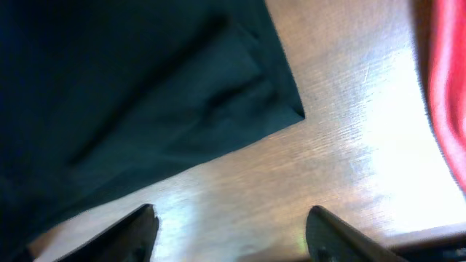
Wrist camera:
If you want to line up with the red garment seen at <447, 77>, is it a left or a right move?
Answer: right
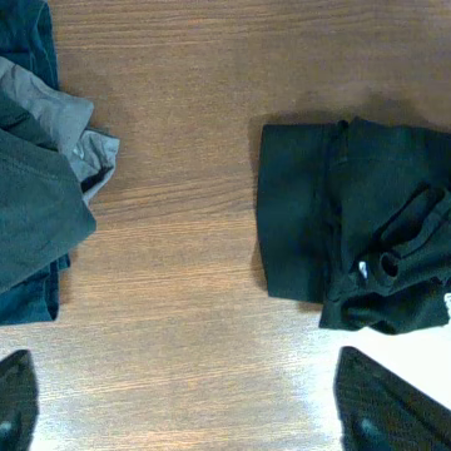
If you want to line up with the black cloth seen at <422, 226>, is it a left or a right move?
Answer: right
